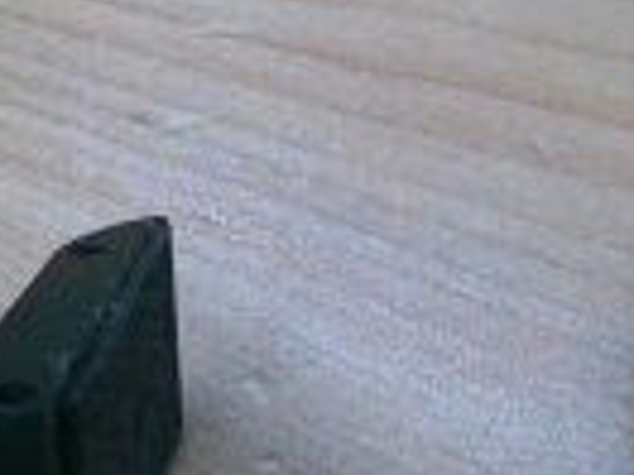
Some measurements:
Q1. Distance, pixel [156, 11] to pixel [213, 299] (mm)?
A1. 43 millimetres

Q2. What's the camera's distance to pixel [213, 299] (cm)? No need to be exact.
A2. 12 centimetres

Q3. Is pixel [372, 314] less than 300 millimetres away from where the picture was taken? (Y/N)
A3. Y

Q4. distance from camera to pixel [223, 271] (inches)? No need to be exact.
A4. 5 inches

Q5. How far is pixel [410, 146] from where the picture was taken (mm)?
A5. 125 millimetres

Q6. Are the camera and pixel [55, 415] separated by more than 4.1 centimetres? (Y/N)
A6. Y

